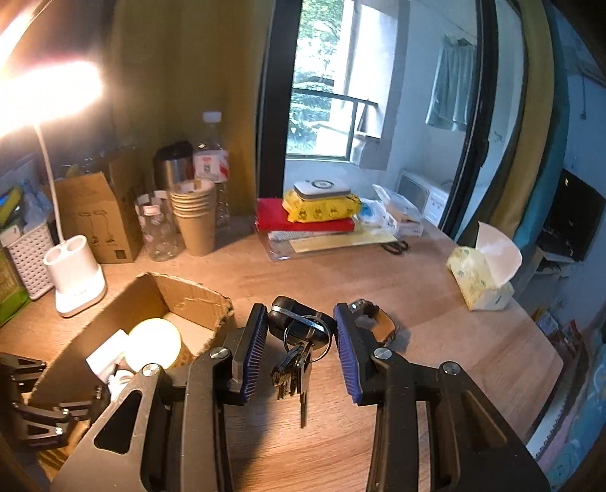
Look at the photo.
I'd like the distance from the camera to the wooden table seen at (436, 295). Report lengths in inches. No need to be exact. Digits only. 13
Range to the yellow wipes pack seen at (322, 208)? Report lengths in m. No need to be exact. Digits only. 0.41
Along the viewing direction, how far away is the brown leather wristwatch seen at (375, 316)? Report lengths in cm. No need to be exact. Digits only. 27
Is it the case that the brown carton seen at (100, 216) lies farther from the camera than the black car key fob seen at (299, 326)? yep
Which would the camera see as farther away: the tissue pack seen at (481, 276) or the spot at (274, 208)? spot at (274, 208)
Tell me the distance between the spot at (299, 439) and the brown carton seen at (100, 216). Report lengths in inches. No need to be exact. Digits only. 16
